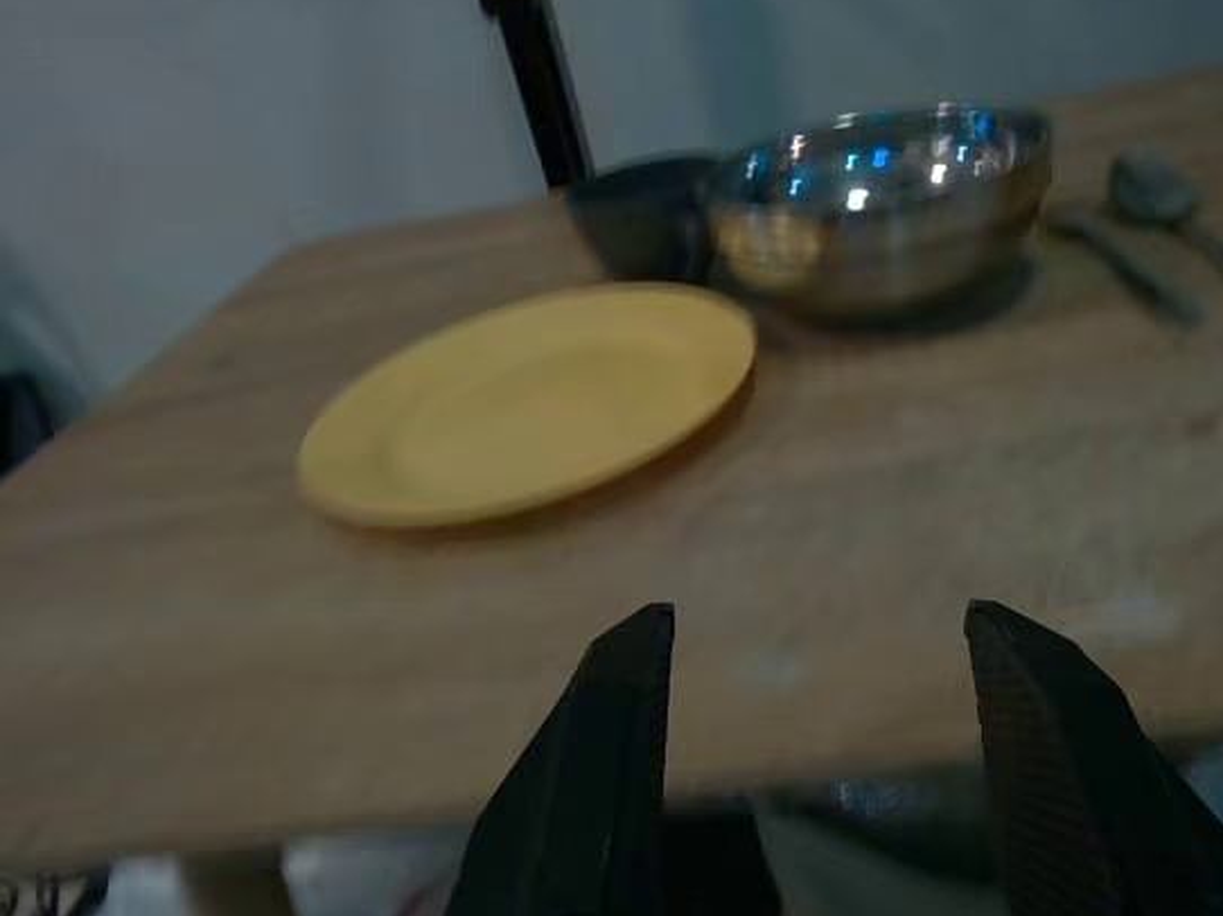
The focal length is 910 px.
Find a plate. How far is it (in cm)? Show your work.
Position in the image: (529, 402)
Opposite edges: (298, 481), (751, 329)
Size in pixels = √((751 − 298)² + (481 − 329)²) = 478 px
Actual size ≈ 21.2 cm
Distance from the camera = focal length × actual size / size in pixels = 910 × 21.2 / 478 = 40.4 cm
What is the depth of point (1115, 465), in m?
0.30
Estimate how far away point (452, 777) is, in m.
0.26
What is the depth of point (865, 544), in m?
0.30
